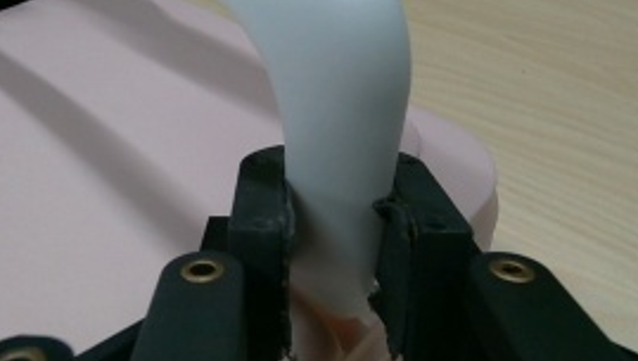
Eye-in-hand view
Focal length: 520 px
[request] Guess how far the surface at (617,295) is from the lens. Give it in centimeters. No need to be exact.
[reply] 28 cm or so.
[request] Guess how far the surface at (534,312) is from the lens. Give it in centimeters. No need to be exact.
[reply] 7 cm or so.
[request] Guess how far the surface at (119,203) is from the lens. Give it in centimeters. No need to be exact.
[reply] 15 cm or so.
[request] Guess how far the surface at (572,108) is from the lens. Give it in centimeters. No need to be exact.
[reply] 36 cm or so.
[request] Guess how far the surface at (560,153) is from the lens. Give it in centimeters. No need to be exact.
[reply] 34 cm or so.
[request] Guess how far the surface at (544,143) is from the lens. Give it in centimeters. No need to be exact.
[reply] 34 cm or so.
